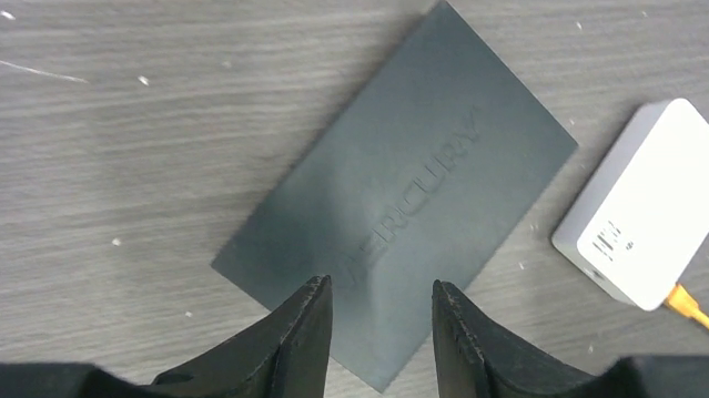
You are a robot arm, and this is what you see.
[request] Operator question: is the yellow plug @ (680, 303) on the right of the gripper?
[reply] Yep
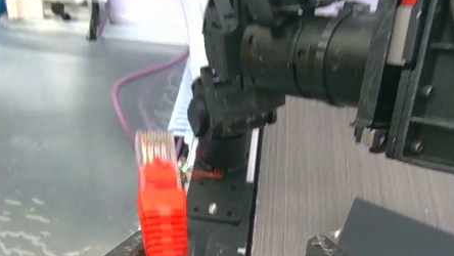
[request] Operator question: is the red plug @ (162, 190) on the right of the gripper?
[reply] Nope
